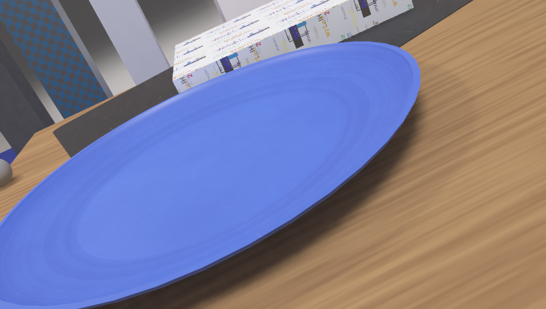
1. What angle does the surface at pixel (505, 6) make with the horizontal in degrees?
0 deg
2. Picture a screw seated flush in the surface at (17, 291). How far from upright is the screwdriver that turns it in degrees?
25 deg
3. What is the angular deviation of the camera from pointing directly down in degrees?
67 deg
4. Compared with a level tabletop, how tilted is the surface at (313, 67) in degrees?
19 deg
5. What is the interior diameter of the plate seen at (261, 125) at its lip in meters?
0.26 meters
